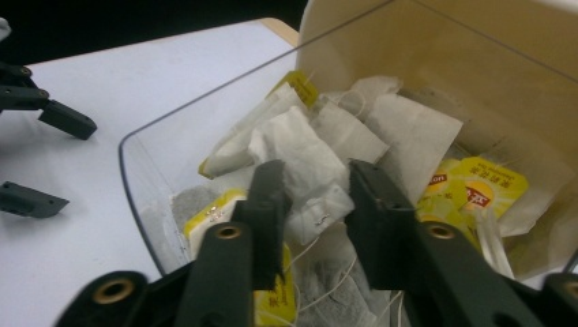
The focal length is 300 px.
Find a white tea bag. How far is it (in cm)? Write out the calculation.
Location: (417, 131)
Edges: (366, 121), (438, 163)
Apparent size = sqrt((438 - 366)^2 + (163 - 121)^2) = 83 px
Physical size: about 3.6 cm
Depth = focal length * physical size / apparent size = 300 * 3.6 / 83 = 13.0 cm
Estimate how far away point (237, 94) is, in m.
0.36
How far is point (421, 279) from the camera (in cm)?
6.4
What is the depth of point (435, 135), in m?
0.13
